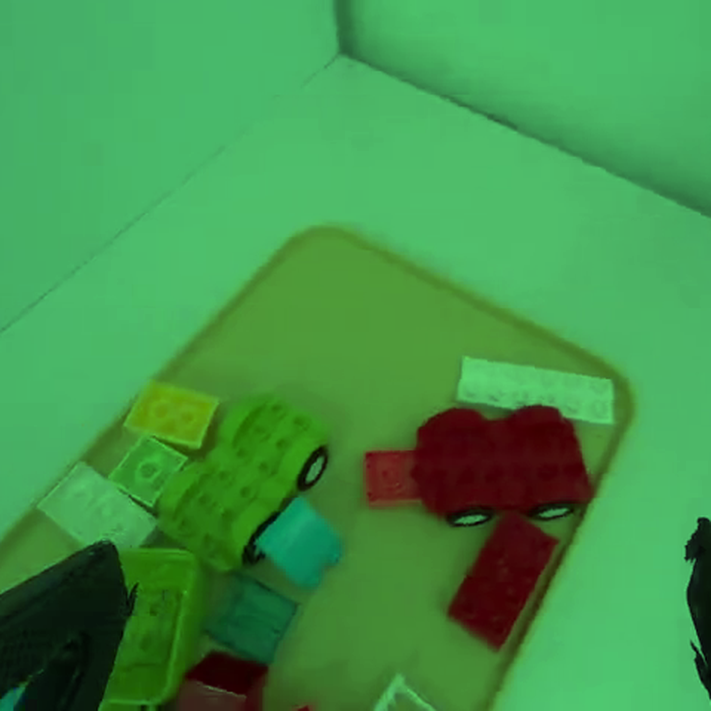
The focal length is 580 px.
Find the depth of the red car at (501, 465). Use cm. 31.5 cm
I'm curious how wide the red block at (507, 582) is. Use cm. 3.3 cm
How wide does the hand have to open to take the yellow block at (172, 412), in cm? 3.2 cm
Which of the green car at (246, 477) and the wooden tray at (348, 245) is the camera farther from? the wooden tray
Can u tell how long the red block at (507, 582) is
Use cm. 6.3 cm
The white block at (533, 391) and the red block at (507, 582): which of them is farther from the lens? the white block
